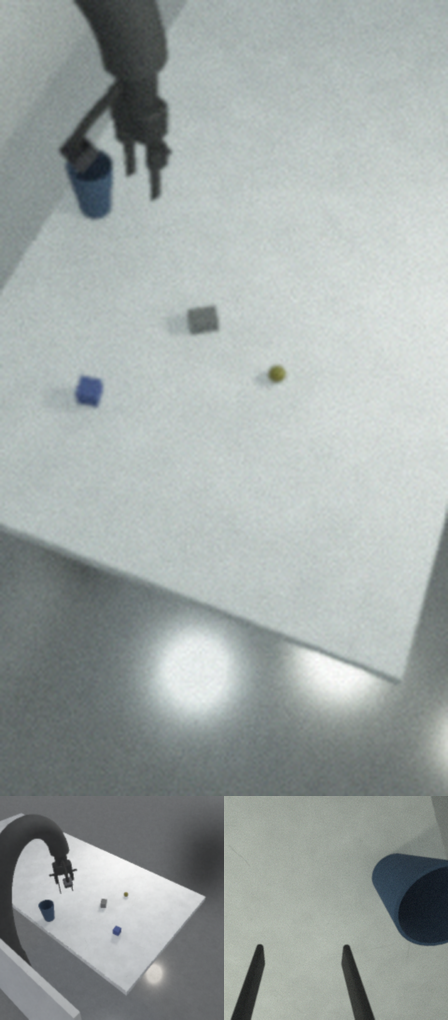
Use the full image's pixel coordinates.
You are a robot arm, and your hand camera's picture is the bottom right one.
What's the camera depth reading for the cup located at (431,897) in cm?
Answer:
21.7
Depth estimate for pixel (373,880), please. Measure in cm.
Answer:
23.7
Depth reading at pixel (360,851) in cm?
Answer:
22.8
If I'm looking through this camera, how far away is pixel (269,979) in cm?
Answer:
28.7
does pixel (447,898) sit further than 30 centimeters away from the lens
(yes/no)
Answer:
no
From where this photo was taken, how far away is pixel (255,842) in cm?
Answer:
20.5
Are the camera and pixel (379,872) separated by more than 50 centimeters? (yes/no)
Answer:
no
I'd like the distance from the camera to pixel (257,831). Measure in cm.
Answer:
20.1
